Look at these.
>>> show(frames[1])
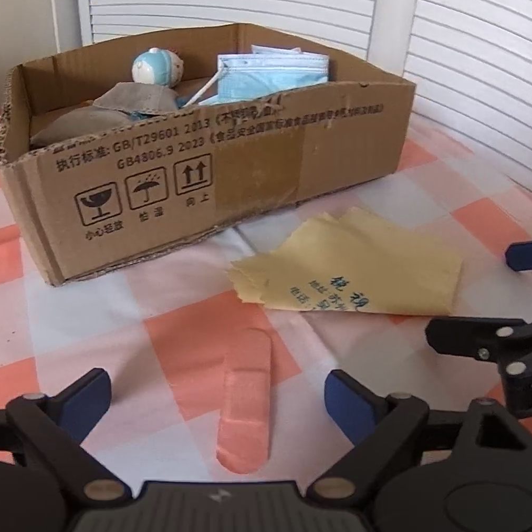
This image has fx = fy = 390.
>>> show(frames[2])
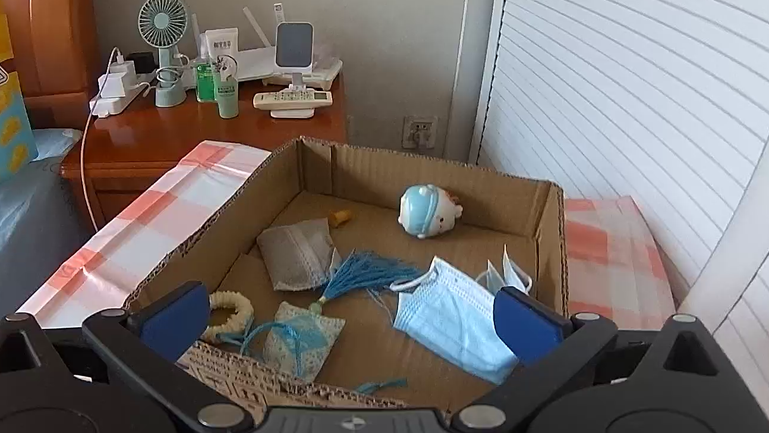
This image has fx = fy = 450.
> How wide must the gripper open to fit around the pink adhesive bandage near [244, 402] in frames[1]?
0.8 inches
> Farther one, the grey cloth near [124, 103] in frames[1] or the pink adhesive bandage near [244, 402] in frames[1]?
The grey cloth
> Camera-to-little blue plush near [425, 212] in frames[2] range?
14.7 inches
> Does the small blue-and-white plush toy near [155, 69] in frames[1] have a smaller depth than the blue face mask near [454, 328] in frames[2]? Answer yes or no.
No
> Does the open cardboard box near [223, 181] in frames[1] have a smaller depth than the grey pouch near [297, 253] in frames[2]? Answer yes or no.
Yes
